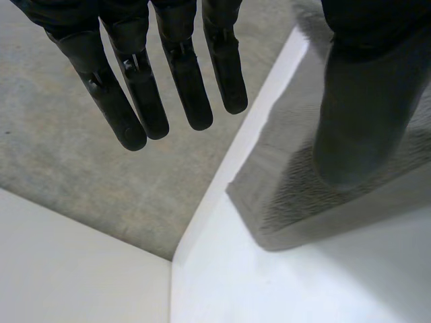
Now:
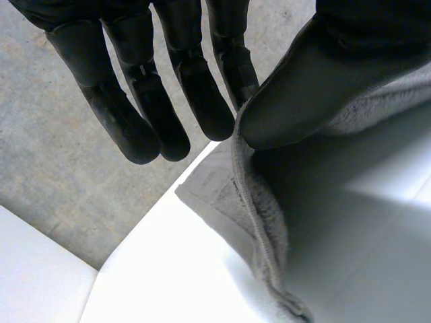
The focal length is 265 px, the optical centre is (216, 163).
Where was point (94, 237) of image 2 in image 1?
[160, 233]
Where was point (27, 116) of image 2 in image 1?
[77, 140]
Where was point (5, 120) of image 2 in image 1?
[61, 148]
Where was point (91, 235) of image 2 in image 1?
[157, 231]
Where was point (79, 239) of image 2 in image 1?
[148, 237]
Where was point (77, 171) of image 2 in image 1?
[130, 178]
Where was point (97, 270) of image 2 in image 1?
[170, 260]
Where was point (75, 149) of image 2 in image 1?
[124, 159]
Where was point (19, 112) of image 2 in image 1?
[70, 138]
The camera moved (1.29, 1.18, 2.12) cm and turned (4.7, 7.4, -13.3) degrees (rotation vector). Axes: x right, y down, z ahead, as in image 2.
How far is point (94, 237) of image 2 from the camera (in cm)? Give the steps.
Match in image 1: (160, 233)
Lens distortion: small
With the camera's turn undone = (160, 233) rotated by (-4.7, -7.4, 13.3) degrees = (103, 240)
Shift in x = 103 - 94 = 9 px, too small to triangulate
Depth by eye ≈ 61.5 cm
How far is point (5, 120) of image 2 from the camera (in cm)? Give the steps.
Match in image 1: (61, 148)
Lens distortion: small
With the camera's turn undone = (61, 148) rotated by (-4.7, -7.4, 13.3) degrees = (19, 127)
Shift in x = 19 - 5 = 14 px
Pixels from centre = 19 - 216 = -197 px
Depth = (focal length × move right - pixels from centre × move ahead) / shift = (265 × 1.29 - (-197) × 2.12) / 14 = (341.85 - (-417.64)) / 14 = 759.49 / 14 = 54.2 cm
